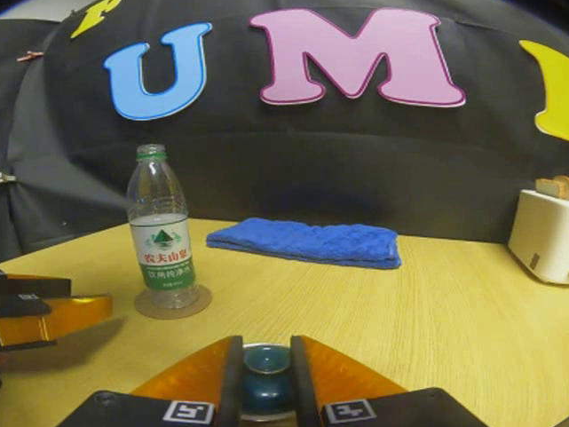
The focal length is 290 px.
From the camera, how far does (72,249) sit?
0.500 meters

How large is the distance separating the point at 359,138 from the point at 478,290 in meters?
0.369

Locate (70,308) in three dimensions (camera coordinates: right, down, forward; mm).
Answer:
(-164, 79, 161)

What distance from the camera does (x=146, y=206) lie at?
0.261m

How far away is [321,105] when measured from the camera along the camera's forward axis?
51.7 cm

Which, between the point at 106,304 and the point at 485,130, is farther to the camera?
the point at 485,130

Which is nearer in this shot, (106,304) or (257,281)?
(106,304)

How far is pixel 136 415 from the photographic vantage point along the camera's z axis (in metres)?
0.053

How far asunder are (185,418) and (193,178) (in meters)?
0.669

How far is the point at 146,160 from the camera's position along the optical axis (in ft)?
0.860

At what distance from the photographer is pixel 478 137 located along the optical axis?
1.411ft

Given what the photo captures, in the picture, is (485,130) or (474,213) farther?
(474,213)

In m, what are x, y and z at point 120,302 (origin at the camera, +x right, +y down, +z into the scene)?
(-0.207, 0.124, 0.298)

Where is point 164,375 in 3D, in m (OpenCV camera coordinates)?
(-0.047, 0.072, 0.088)

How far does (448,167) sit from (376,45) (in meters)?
0.296

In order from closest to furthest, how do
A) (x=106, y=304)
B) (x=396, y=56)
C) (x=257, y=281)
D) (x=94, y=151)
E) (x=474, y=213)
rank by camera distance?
(x=106, y=304)
(x=257, y=281)
(x=396, y=56)
(x=474, y=213)
(x=94, y=151)

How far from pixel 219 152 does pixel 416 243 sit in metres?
0.487

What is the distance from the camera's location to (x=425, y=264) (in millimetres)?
424

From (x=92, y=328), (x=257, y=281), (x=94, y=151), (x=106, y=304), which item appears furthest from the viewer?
(x=94, y=151)

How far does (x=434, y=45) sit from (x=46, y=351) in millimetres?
764

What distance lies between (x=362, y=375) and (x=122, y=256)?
510 mm

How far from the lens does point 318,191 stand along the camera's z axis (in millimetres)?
591

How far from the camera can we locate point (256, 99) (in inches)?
21.89
